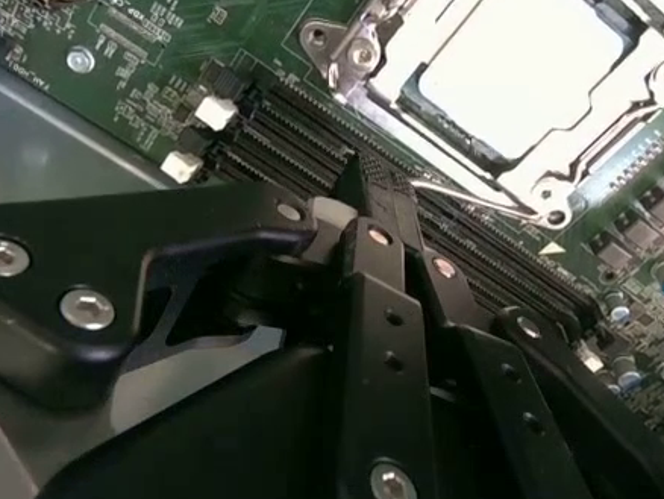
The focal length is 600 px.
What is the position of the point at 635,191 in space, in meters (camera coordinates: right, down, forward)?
(0.095, -0.018, 0.186)

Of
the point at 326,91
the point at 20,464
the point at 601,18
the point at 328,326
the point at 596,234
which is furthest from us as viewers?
the point at 596,234

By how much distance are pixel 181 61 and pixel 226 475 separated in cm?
13.7

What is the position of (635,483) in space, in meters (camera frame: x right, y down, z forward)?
(0.045, 0.035, 0.090)

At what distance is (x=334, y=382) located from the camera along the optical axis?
0.259 feet

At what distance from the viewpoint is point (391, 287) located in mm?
105

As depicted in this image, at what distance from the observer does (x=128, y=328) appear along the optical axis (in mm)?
72

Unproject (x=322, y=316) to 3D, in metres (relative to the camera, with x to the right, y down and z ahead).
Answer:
(-0.002, 0.011, 0.103)

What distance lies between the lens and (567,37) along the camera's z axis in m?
0.154

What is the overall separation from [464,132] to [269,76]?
0.192 feet

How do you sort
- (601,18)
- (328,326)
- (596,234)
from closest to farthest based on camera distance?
(328,326) < (601,18) < (596,234)

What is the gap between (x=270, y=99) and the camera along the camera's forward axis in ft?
0.563

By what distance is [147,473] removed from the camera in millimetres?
60

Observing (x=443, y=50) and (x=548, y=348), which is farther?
(x=443, y=50)

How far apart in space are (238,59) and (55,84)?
0.187 feet

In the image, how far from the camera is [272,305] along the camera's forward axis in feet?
0.359

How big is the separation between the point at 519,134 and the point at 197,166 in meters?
0.092

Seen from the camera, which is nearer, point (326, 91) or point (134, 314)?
point (134, 314)

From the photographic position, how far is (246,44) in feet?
0.552

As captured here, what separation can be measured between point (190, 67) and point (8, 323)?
0.124 m

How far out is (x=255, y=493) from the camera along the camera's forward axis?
64 millimetres

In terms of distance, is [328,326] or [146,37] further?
[146,37]
